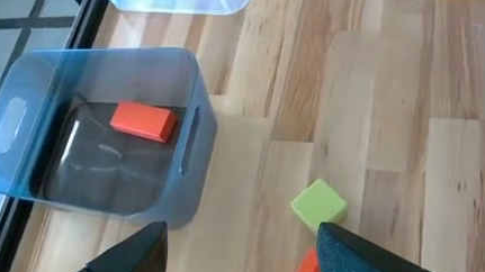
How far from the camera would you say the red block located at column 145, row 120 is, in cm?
36.0 centimeters
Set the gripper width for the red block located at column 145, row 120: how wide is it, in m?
0.033 meters
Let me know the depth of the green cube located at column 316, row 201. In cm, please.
26.9 centimeters
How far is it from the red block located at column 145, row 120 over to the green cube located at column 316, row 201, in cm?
18.5 centimeters
